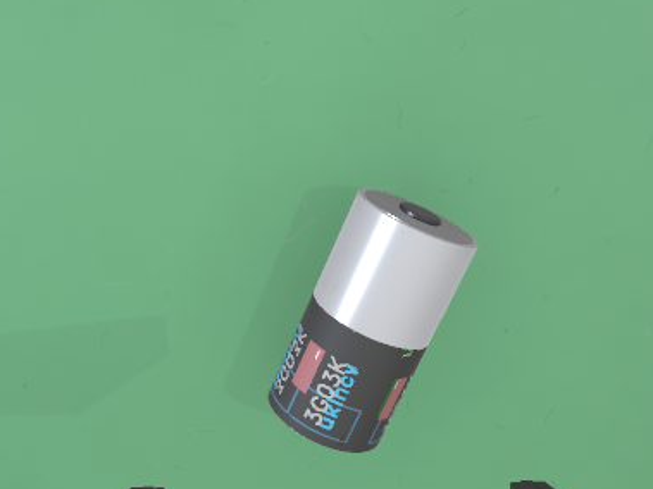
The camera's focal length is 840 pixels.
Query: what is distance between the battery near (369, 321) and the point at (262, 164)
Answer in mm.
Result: About 53 millimeters
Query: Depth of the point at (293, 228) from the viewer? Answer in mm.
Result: About 228 millimeters
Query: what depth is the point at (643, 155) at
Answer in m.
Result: About 0.222 meters
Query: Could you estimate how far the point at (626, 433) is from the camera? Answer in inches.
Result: About 9.6 inches
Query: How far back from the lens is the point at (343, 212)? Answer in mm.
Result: About 227 millimeters
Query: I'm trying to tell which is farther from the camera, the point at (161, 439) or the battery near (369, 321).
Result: The point at (161, 439)
